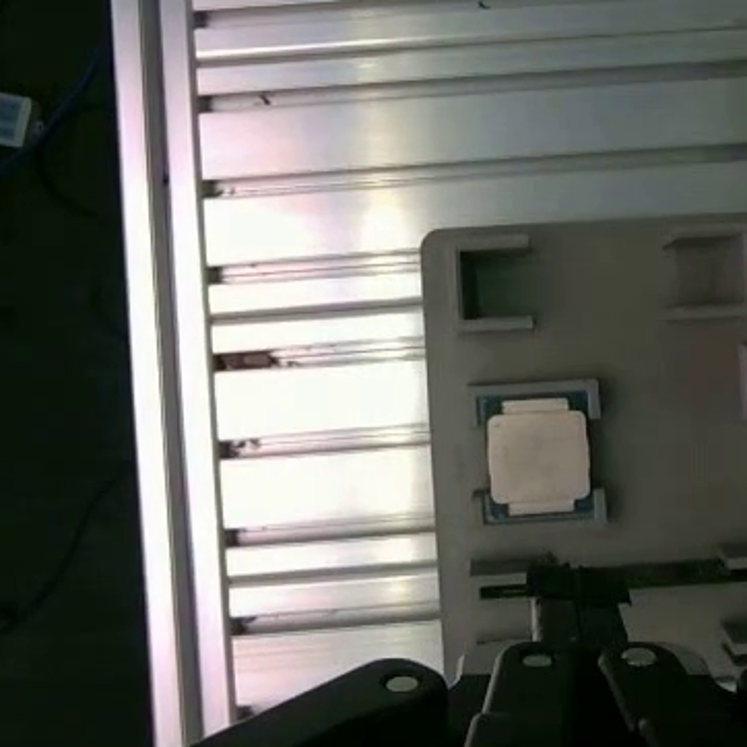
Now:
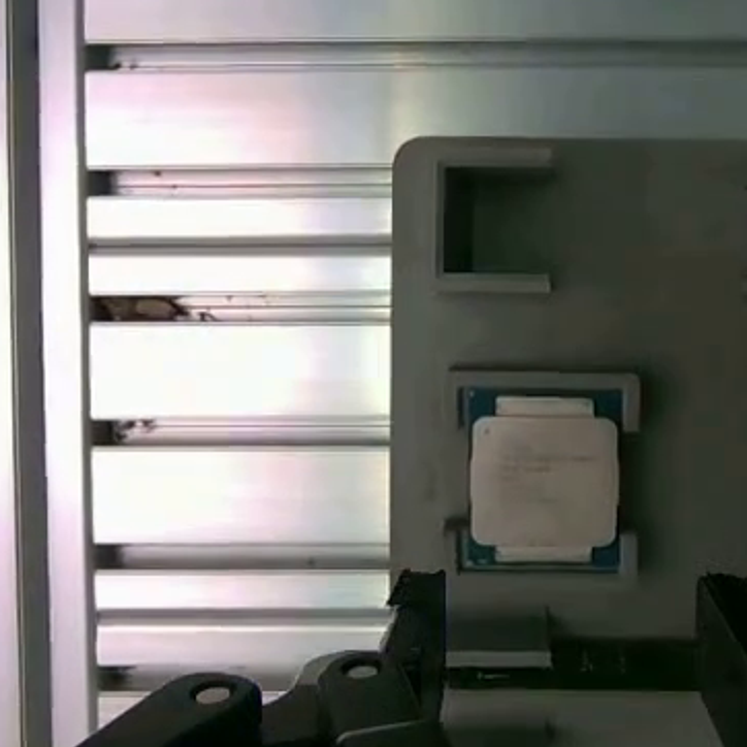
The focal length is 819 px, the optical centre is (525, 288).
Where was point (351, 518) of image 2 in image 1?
[405, 497]
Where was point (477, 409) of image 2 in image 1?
[489, 411]
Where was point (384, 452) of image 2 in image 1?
[426, 448]
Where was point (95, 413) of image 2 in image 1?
[221, 436]
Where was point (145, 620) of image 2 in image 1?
[262, 582]
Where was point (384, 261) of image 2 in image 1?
[417, 315]
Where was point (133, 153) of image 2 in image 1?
[237, 253]
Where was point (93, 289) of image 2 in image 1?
[215, 349]
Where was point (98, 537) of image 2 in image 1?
[226, 524]
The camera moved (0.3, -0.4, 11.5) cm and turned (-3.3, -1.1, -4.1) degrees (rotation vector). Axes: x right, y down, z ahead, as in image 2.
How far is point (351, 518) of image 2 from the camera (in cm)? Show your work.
Same point in image 1: (405, 497)
Lens distortion: small
Corrected for the turn = (405, 497) rotated by (3.3, 1.1, 4.1) degrees = (410, 439)
Parallax in y = 439 − 518 = -79 px
Pixels from centre = 439 − 288 = 151 px
Depth = (focal length × move down − pixels from centre × move ahead) / parallax = (819 × (-0.4) − 151 × 11.5) / (-79) = (-327.6 − 1736.5) / (-79) = -2064.1 / (-79) = 26.1 cm
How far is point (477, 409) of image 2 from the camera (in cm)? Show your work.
Same point in image 1: (489, 411)
Lens distortion: small
Corrected for the turn = (489, 411) rotated by (3.3, 1.1, 4.1) degrees = (498, 361)
Parallax in y = 361 − 409 = -48 px
Pixels from centre = 361 − 288 = 73 px
Depth = (focal length × move down − pixels from centre × move ahead) / parallax = (819 × (-0.4) − 73 × 11.5) / (-48) = (-327.6 − 839.5) / (-48) = -1167.1 / (-48) = 24.3 cm
